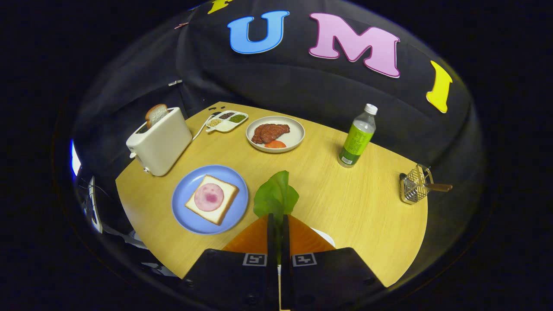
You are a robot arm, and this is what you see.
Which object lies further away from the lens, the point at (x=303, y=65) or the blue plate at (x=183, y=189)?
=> point at (x=303, y=65)
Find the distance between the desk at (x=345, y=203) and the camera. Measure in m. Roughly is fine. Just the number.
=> 0.30
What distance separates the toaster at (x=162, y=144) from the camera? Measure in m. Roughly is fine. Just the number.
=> 0.30
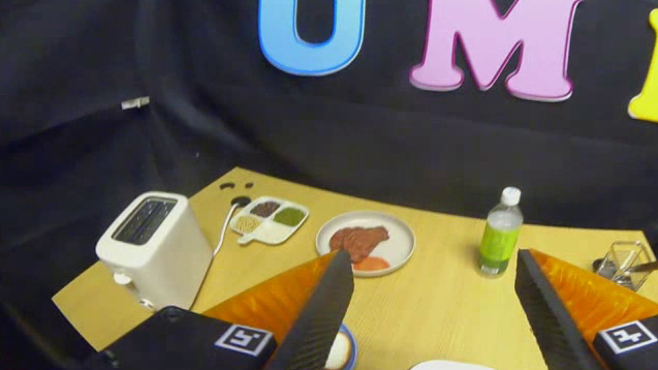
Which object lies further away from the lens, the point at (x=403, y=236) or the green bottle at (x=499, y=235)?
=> point at (x=403, y=236)
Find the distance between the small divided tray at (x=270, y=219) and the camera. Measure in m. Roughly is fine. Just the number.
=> 0.77
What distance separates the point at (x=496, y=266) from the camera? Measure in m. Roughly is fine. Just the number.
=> 0.52
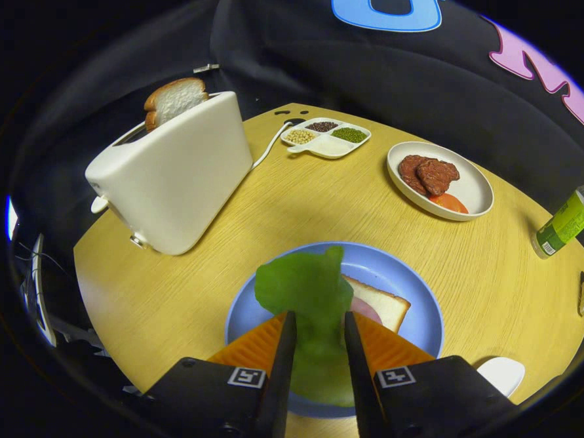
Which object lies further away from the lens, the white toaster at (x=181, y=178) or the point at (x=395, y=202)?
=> point at (x=395, y=202)
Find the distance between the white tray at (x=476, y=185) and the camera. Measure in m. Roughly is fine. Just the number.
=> 0.28
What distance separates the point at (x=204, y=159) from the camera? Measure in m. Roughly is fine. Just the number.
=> 0.23
